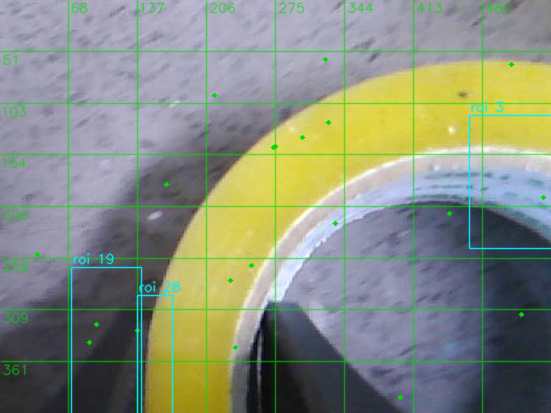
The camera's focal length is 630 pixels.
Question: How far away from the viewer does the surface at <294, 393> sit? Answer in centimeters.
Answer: Around 8.5 cm

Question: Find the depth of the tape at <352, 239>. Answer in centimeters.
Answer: Around 14.1 cm

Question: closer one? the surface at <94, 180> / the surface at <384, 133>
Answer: The surface at <384, 133>

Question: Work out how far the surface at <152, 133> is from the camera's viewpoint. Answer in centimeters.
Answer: Around 15.3 cm

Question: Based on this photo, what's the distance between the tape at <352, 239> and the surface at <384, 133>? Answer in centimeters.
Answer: Around 4.6 cm

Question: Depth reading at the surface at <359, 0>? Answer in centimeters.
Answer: Around 15.4 cm

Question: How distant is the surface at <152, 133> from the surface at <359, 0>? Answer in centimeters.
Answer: Around 6.0 cm

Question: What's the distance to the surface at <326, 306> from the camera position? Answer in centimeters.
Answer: Around 14.0 cm

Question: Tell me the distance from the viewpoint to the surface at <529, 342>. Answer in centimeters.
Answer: Around 13.6 cm

